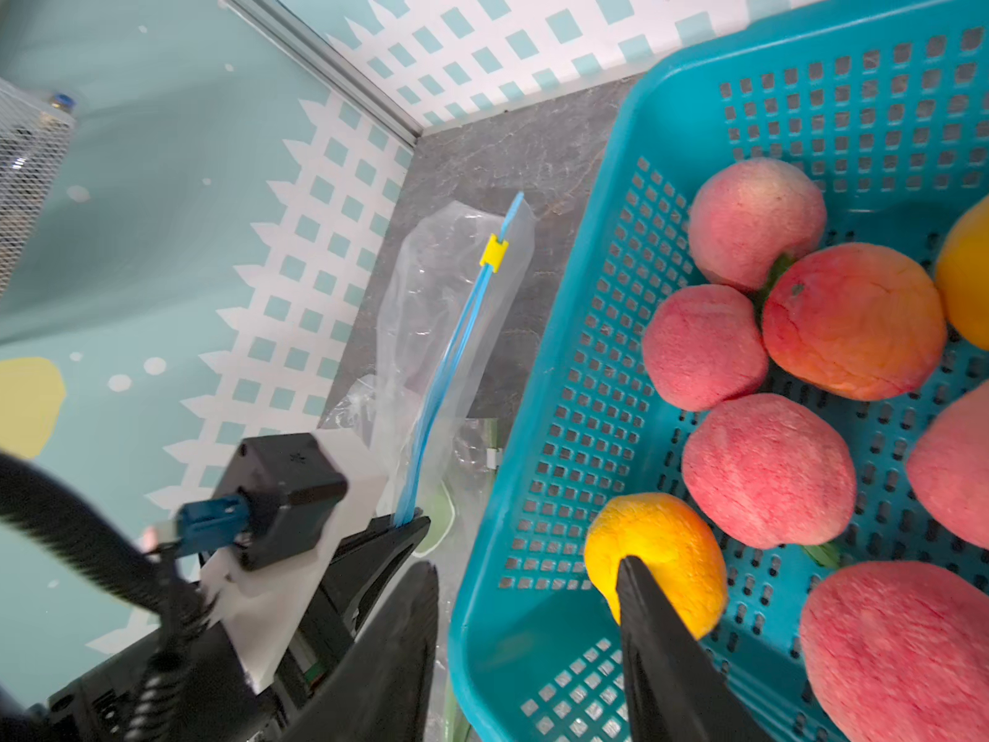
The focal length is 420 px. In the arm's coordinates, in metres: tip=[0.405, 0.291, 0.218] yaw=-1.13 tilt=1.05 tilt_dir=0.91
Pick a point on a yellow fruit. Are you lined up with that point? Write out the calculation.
Yellow fruit: at (647, 527)
Going straight down, the gripper lands at: (723, 577)
Gap right in the picture ≈ -0.028 m
Gap up in the picture ≈ 0.022 m
Picture right, in the arm's axes = (cos(yaw), sin(yaw)) = (cos(-1.13), sin(-1.13)) = (0.427, -0.904)
Picture up, in the arm's axes = (-sin(yaw), cos(yaw)) = (0.904, 0.427)
Move = gap right · picture right + gap up · picture up = -0.028 · (0.427, -0.904) + 0.022 · (0.904, 0.427) = (0.008, 0.035) m
Goal = tip + move = (0.405, 0.291) + (0.008, 0.035) = (0.413, 0.326) m
Distance to move = √(0.008² + 0.035²) = 0.036 m
Lined up (within 0.02 m)? 0.036 ≥ 0.02, so no
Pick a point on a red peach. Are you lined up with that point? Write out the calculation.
Red peach: at (701, 344)
Going straight down, the gripper lands at: (723, 577)
Gap right in the picture ≈ 0.015 m (measured parallel to the ground, though from here the point appears left of the landing spot)
Gap up in the picture ≈ 0.106 m
Picture right, in the arm's axes = (cos(yaw), sin(yaw)) = (cos(-1.13), sin(-1.13)) = (0.427, -0.904)
Picture up, in the arm's axes = (-sin(yaw), cos(yaw)) = (0.904, 0.427)
Move = gap right · picture right + gap up · picture up = 0.015 · (0.427, -0.904) + 0.106 · (0.904, 0.427) = (0.102, 0.032) m
Goal = tip + move = (0.405, 0.291) + (0.102, 0.032) = (0.507, 0.323) m
Distance to move = √(0.102² + 0.032²) = 0.107 m
Lined up (within 0.02 m)? 0.107 ≥ 0.02, so no
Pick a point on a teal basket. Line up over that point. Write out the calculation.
Teal basket: at (931, 101)
Going straight down, the gripper lands at: (723, 577)
Gap right in the picture ≈ 0.131 m
Gap up in the picture ≈ 0.187 m
Picture right, in the arm's axes = (cos(yaw), sin(yaw)) = (cos(-1.13), sin(-1.13)) = (0.427, -0.904)
Picture up, in the arm's axes = (-sin(yaw), cos(yaw)) = (0.904, 0.427)
Move = gap right · picture right + gap up · picture up = 0.131 · (0.427, -0.904) + 0.187 · (0.904, 0.427) = (0.225, -0.039) m
Goal = tip + move = (0.405, 0.291) + (0.225, -0.039) = (0.630, 0.252) m
Distance to move = √(0.225² + (-0.039)²) = 0.228 m
Already lined up (within 0.02 m)? 0.228 ≥ 0.02, so no
